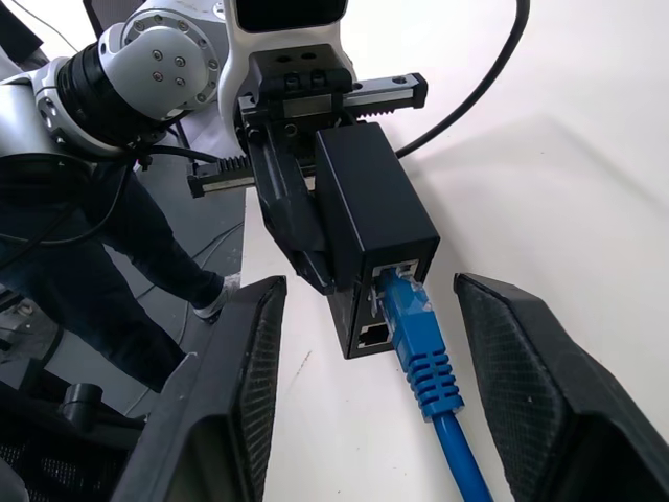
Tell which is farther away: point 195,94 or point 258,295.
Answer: Point 195,94
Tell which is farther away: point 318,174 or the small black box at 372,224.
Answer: Point 318,174
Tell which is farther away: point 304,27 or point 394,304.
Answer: Point 304,27
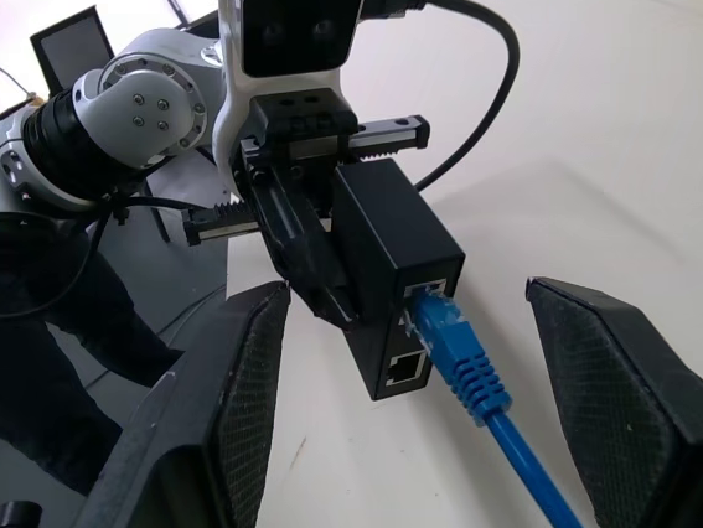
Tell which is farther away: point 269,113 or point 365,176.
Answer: Point 269,113
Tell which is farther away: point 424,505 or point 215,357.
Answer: Point 424,505
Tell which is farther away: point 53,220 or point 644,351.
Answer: Point 53,220
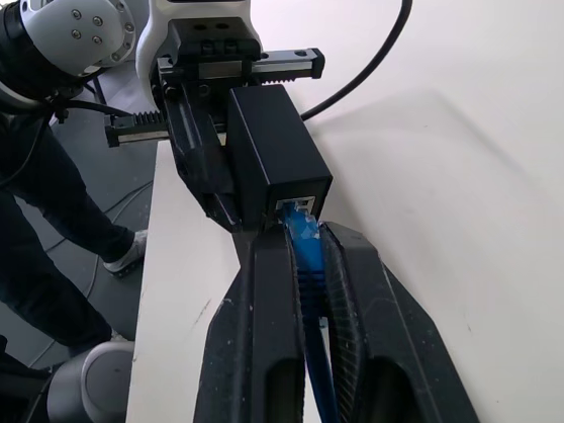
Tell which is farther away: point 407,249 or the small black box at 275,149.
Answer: Point 407,249
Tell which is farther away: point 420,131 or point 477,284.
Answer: Point 420,131
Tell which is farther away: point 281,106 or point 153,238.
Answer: Point 153,238
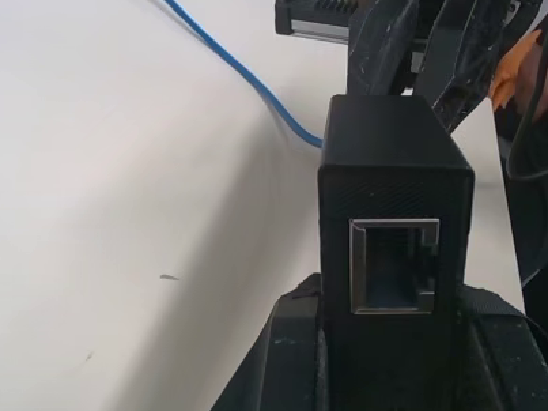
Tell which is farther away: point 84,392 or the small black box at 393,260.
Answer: Point 84,392
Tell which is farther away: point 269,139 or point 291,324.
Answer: Point 269,139
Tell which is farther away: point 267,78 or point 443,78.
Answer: Point 267,78
